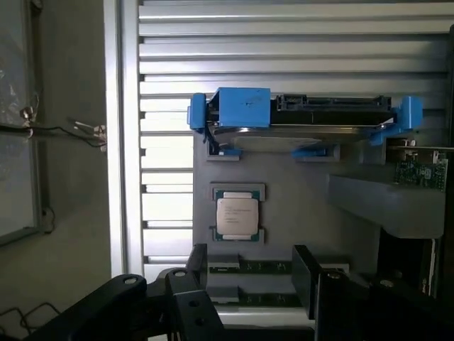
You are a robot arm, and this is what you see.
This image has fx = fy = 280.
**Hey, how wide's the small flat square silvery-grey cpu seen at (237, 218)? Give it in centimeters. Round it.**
4cm

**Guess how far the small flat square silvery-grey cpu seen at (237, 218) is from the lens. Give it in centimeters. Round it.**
28cm

